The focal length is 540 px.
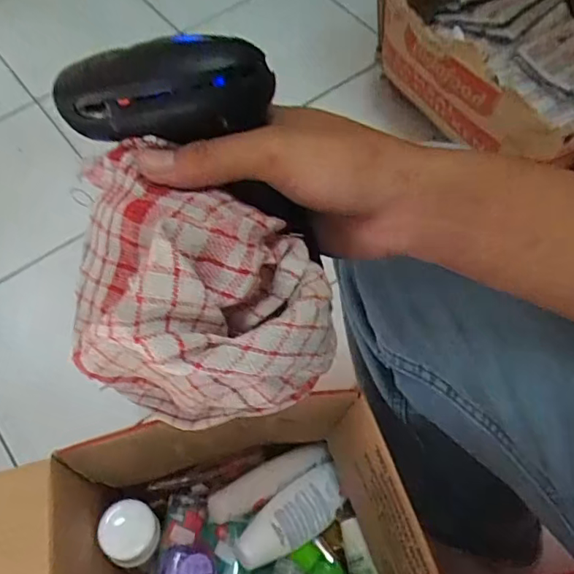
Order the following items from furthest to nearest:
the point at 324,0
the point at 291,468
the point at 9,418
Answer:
the point at 324,0
the point at 9,418
the point at 291,468

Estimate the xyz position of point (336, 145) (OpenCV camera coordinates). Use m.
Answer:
(0.021, -0.060, 0.229)

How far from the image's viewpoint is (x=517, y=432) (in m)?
0.328

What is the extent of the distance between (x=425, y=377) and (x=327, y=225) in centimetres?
14.0

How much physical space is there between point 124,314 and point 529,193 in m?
0.187

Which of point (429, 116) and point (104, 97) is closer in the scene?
point (104, 97)

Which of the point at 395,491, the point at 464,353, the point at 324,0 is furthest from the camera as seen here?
the point at 324,0

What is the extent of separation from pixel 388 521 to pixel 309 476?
0.118 m

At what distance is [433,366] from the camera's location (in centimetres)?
33.9

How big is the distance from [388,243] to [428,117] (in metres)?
0.690

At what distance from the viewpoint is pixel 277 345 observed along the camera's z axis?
0.203m

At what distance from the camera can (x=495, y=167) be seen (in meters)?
0.246

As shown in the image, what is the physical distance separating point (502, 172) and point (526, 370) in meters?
0.129

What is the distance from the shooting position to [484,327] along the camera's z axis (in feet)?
1.036

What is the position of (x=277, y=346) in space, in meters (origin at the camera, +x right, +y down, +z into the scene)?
(-0.003, 0.022, 0.203)

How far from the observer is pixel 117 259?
0.248 m

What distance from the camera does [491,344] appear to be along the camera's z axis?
12.52 inches

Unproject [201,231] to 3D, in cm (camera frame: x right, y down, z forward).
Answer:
(-3.1, -2.0, 19.4)

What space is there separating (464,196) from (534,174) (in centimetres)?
4.1

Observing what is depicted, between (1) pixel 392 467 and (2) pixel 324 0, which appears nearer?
(1) pixel 392 467

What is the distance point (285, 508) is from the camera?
494mm

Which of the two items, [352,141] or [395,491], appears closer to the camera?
[352,141]

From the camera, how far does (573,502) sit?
1.049 ft
